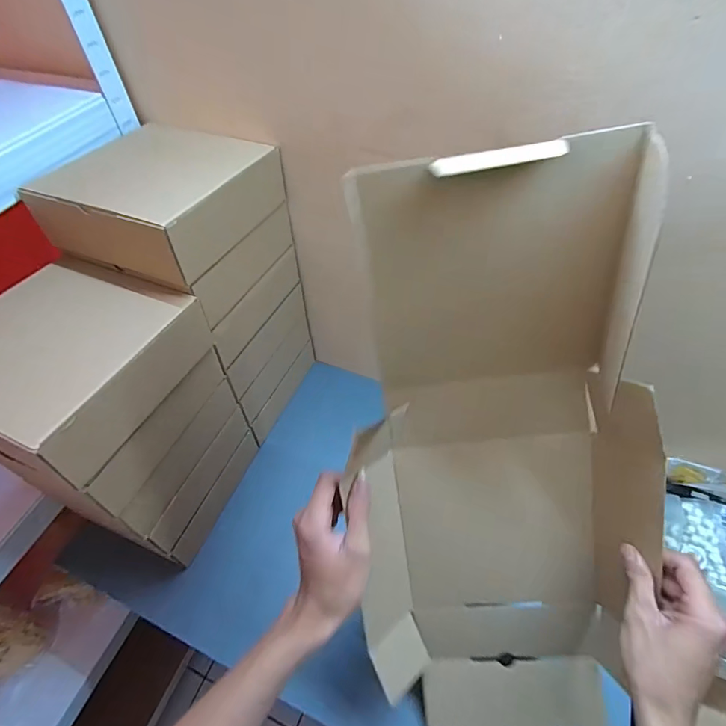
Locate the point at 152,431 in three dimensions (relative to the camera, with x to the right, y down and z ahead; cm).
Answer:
(-23.4, 7.4, 47.9)

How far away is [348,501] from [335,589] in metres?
0.07

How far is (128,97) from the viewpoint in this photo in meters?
0.57

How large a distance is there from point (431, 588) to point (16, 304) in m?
0.59

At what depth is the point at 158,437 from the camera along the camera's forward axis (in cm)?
49.5

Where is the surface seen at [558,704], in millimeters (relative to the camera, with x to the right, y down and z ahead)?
(225, 392, 514)

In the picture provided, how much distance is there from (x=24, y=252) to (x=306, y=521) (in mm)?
445

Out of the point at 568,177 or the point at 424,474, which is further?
the point at 424,474

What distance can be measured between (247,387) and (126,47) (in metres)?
0.47

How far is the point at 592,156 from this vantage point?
0.927 feet

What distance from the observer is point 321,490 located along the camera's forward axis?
1.347 feet

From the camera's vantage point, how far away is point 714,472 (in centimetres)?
63.9

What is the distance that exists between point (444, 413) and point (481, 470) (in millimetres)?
70

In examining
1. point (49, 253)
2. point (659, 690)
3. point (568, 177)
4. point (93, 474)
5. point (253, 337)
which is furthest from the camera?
point (253, 337)

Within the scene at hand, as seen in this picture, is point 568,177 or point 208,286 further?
point 208,286

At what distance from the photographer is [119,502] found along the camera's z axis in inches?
18.41

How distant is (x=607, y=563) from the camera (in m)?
0.46

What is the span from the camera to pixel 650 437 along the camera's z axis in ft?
1.22

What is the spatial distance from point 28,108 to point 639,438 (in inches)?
36.40

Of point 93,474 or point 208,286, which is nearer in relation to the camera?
point 93,474

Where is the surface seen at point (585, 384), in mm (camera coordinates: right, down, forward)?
(213, 20, 416)

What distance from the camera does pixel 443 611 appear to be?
51.5 cm

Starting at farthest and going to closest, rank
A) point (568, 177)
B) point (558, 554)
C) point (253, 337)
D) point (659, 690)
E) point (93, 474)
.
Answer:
point (253, 337) → point (558, 554) → point (93, 474) → point (659, 690) → point (568, 177)
